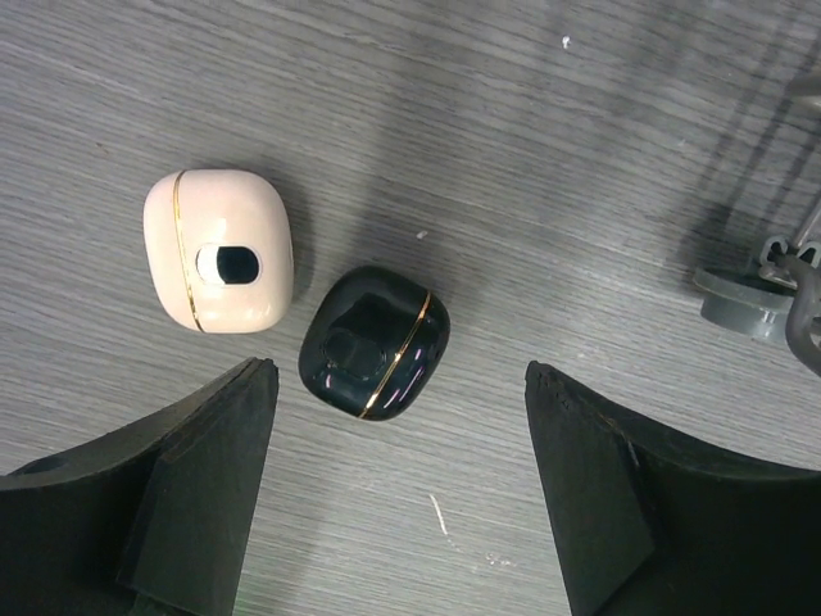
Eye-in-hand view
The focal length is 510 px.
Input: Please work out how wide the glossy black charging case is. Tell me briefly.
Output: 43 millimetres wide.
